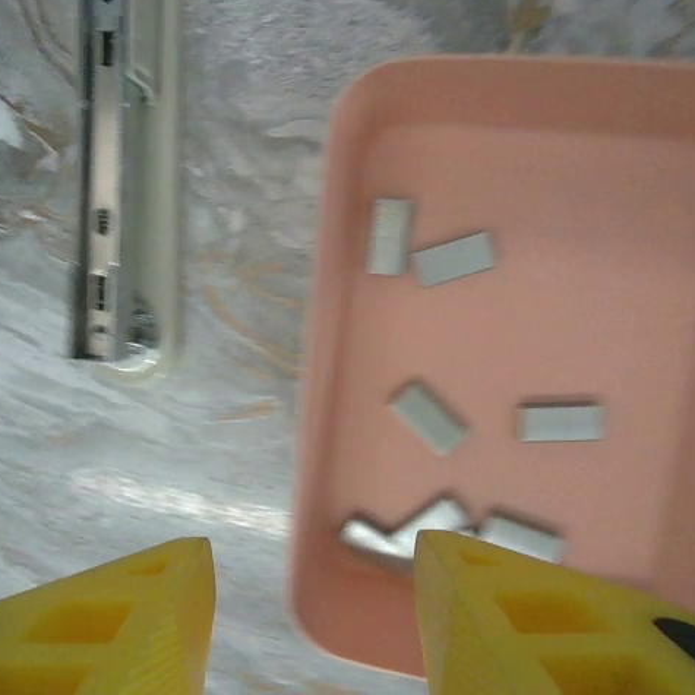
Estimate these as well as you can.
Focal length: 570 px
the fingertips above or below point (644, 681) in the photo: above
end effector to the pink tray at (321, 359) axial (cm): 10.7
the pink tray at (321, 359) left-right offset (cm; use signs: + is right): 0.4
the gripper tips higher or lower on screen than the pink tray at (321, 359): lower
